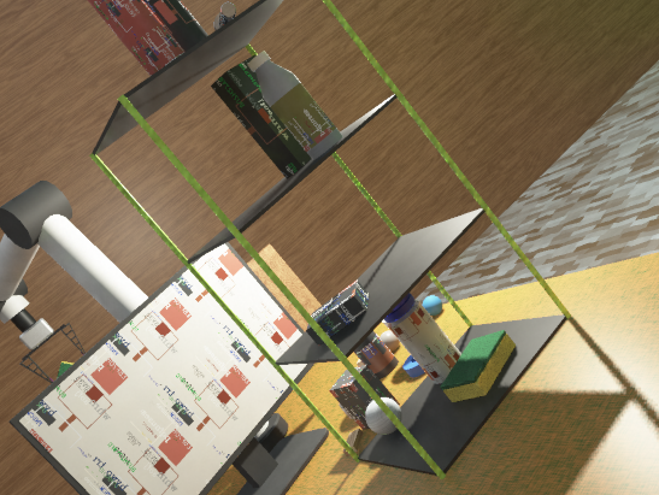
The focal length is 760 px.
sensor-to-monitor @ (177, 406) distance (m) ... 1.30
the ball @ (380, 418) camera depth (m) ... 1.15
closest between the sponge @ (478, 366) and the bottle @ (376, 355) ... sponge
the sponge @ (478, 366) to the bottle @ (376, 355) dist (m) ... 0.35
distance between the ball @ (380, 418) and the monitor @ (177, 406) (m) ... 0.37
the spot at pixel (76, 463) z distance from camera (m) ... 1.18
the spot at pixel (465, 322) depth (m) ... 1.31
